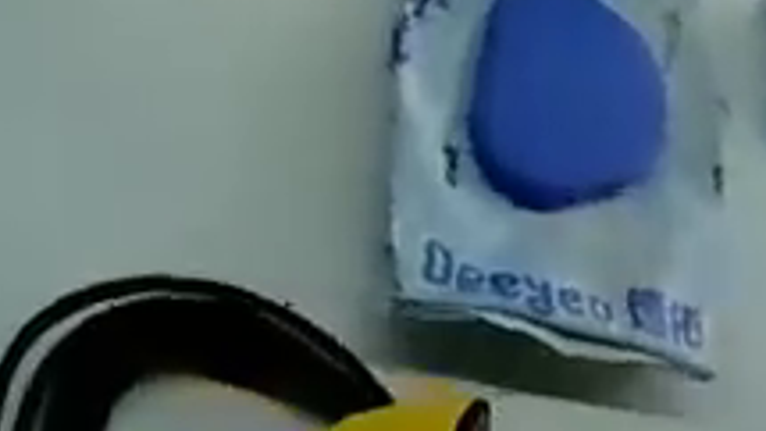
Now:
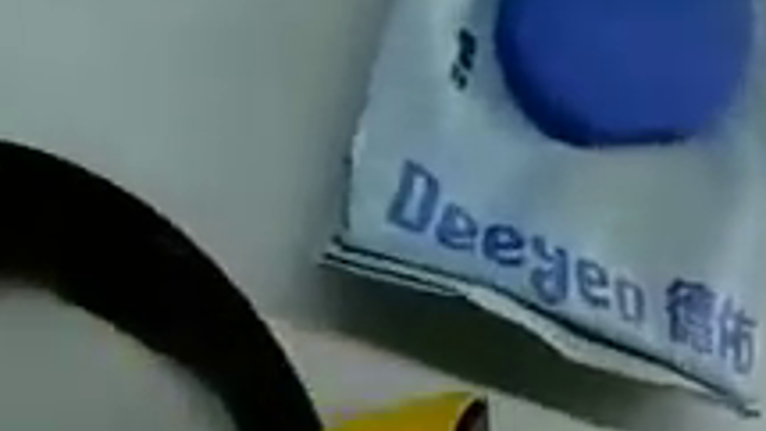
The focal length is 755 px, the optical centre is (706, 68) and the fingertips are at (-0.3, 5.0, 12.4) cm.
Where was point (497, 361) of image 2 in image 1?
[514, 367]
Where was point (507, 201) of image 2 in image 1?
[501, 255]
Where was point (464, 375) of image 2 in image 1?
[482, 378]
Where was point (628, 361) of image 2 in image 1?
[605, 350]
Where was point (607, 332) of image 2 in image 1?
[586, 332]
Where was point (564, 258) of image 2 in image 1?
[548, 287]
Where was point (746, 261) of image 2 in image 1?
[687, 269]
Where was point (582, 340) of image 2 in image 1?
[570, 339]
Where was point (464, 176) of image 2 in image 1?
[468, 243]
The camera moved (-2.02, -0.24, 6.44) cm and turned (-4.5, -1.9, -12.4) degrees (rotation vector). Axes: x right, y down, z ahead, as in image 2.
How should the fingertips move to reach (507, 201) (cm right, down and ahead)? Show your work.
Match in image 1: (501, 255)
Lens distortion: too large to triangulate
Estimated depth ≈ 14.6 cm
Right of the camera ≈ -4.0 cm
Down from the camera ≈ 2.7 cm
From the fingertips = (right, down, depth) - fingertips = (-4.0, 2.7, 14.6) - (-0.3, 5.0, 12.4) = (-3.7, -2.3, 2.2) cm
Is that point where the fingertips would close? no
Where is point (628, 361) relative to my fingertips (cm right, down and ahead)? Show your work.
Match in image 1: (605, 350)
Lens distortion: significant, but it mostly cancels in the depth
Without the rotation = (605, 350) rotated by (4.5, 1.9, 12.4) degrees = (582, 259)
Shift in y = 259 - 361 = -102 px
Pixels from centre = 259 - 68 = 191 px
Depth = (focal length * move down - pixels from centre * move ahead) / shift = (755 * (-0.24) - 191 * 6.44) / (-102) = (-181.2 - 1230.04) / (-102) = -1411.24 / (-102) = 13.8 cm
Right of the camera ≈ -1.5 cm
Down from the camera ≈ 5.7 cm
From the fingertips = (right, down, depth) - fingertips = (-1.5, 5.7, 13.8) - (-0.3, 5.0, 12.4) = (-1.2, 0.7, 1.4) cm
Is that point where the fingertips would close? maybe
